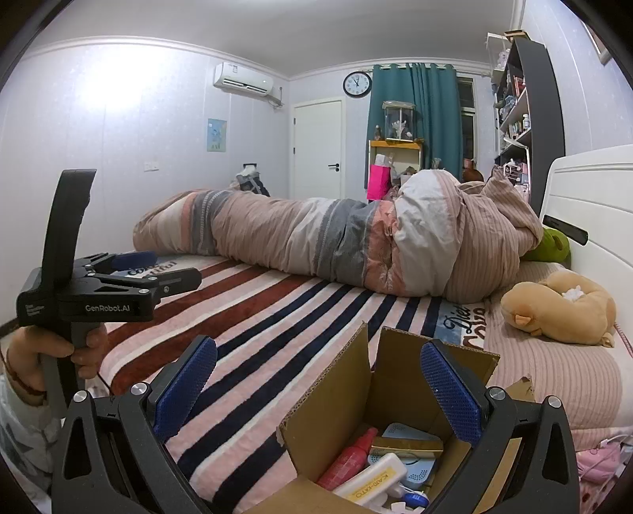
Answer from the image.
The range from the camera to the striped bed seen at (277, 312) is 59 centimeters.
The camera's distance to the open cardboard box seen at (327, 410) comes out to 19 centimeters.
Between the spot at pixel (439, 183) and the spot at pixel (306, 89), the one closer to the camera is the spot at pixel (439, 183).
The distance from the camera to the spot at pixel (271, 267) is 82 centimeters.
The spot at pixel (467, 169) is farther from the camera than the spot at pixel (158, 88) by 59 centimeters.
The spot at pixel (437, 127) has a depth from the camera of 222 centimeters.
